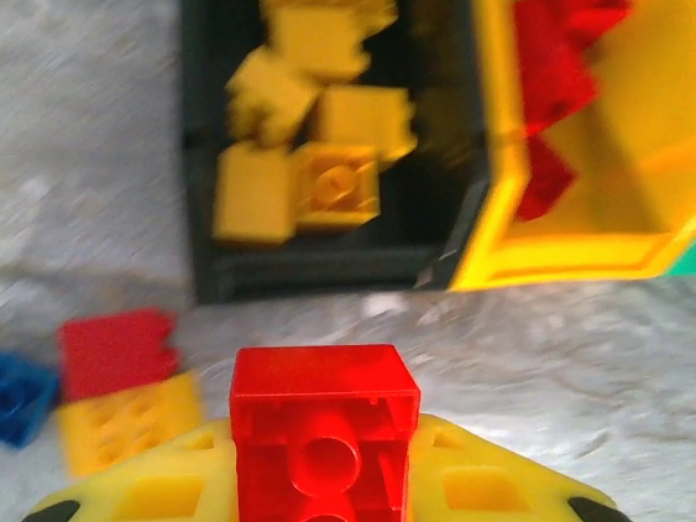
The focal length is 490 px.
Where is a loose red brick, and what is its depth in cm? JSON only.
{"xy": [114, 350], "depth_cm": 20.0}
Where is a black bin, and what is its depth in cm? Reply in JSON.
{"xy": [318, 266], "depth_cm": 20.9}
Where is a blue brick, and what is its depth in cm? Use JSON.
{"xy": [6, 396], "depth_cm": 20.1}
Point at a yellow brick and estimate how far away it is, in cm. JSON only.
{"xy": [130, 421], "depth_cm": 20.7}
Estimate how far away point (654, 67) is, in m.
0.245
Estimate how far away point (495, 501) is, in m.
0.064
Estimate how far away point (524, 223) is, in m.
0.269
